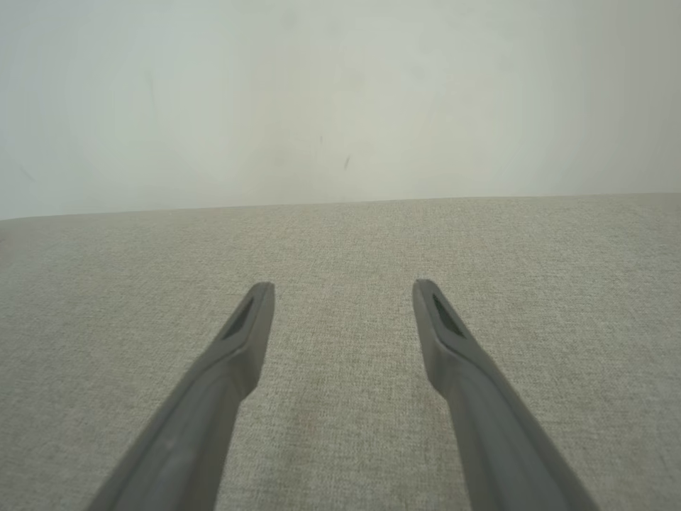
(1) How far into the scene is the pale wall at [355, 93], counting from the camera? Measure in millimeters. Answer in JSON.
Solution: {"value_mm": 479}
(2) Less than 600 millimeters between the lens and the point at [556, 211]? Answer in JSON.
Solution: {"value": true}
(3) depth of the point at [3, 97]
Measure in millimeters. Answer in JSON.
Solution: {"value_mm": 581}
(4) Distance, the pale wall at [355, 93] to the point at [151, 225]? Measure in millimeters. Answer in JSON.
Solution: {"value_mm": 305}
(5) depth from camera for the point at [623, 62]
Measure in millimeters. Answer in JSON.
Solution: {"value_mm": 403}
